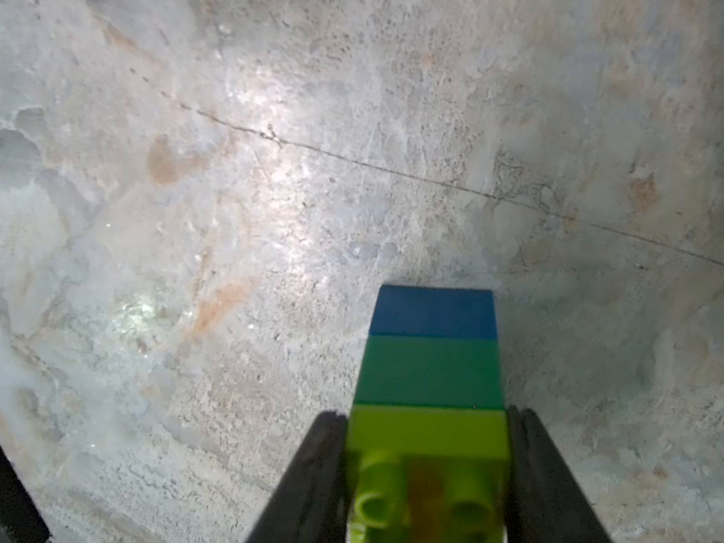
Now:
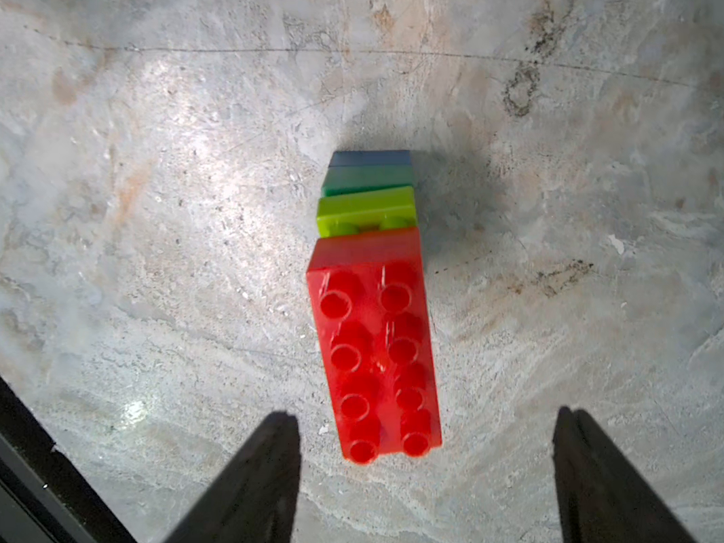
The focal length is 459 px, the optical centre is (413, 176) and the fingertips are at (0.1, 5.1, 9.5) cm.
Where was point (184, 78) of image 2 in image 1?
[331, 193]
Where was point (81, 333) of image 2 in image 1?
[110, 439]
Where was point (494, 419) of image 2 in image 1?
out of view
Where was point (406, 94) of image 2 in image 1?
[633, 294]
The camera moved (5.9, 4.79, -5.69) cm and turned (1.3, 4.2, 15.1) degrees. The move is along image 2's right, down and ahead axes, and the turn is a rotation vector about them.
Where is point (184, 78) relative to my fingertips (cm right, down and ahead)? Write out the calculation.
Match in image 1: (331, 193)
Lens distortion: small
Without the rotation = (331, 193) rotated by (-1.3, -4.2, -15.1) degrees = (305, 229)
Disparity in y = 229 - 78 = 151 px
Pixels from centre = 229 - 176 = 53 px
Depth = (focal length × move down - pixels from centre × move ahead) / disparity = (459 × 4.79 - 53 × (-5.69)) / 151 = (2198.61 - (-301.57)) / 151 = 2500.18 / 151 = 16.6 cm
Right of the camera ≈ -8.3 cm
Down from the camera ≈ -3.3 cm
From the fingertips = (right, down, depth) - fingertips = (-8.3, -3.3, 16.6) - (0.1, 5.1, 9.5) = (-8.4, -8.4, 7.1) cm
Would the fingertips close on that exact spot? no
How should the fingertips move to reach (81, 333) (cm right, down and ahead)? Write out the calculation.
Match in image 1: (110, 439)
Lens distortion: small
Without the rotation = (110, 439) rotated by (-1.3, -4.2, -15.1) degrees = (142, 545)
Disparity in y = 545 - 333 = 212 px
Pixels from centre = 545 - 176 = 369 px
Depth = (focal length × move down - pixels from centre × move ahead) / disparity = (459 × 4.79 - 369 × (-5.69)) / 212 = (2198.61 - (-2099.61)) / 212 = 4298.22 / 212 = 20.3 cm
Right of the camera ≈ -14.8 cm
Down from the camera ≈ 6.5 cm
From the fingertips = (right, down, depth) - fingertips = (-14.8, 6.5, 20.3) - (0.1, 5.1, 9.5) = (-14.9, 1.4, 10.8) cm
Would the fingertips close on that exact spot? no
